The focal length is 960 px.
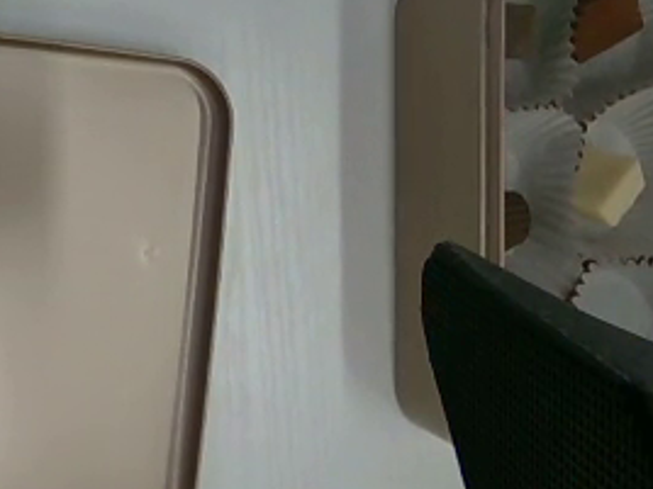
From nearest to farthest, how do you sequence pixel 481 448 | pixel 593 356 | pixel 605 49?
pixel 593 356, pixel 481 448, pixel 605 49

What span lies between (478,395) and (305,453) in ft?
0.810

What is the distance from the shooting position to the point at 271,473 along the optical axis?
1.207ft

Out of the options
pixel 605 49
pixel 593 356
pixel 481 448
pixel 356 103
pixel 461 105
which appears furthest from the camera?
pixel 605 49

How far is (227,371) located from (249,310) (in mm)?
23

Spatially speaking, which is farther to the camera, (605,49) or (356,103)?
(605,49)

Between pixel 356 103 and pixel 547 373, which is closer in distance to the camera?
pixel 547 373

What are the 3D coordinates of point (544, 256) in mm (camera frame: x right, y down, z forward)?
(82, 4, 391)

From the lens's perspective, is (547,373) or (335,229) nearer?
(547,373)

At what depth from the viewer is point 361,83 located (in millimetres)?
363

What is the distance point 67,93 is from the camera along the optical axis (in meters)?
0.309

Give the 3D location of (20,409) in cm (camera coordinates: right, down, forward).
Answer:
(-10.3, 5.6, 31.7)

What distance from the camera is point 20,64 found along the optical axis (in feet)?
0.982

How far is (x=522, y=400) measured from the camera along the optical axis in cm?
12.1

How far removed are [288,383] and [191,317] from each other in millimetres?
48

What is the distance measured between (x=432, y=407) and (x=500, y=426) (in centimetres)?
25.0

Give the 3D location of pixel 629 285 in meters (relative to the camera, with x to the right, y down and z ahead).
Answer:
(0.115, 0.015, 0.401)

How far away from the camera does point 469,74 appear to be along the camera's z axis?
1.103 ft

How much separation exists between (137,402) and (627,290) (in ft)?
0.643

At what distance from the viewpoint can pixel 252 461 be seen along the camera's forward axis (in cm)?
36.3

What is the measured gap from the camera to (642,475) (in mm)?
96

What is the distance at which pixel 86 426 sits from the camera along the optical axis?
0.329 metres

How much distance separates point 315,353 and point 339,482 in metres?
0.053
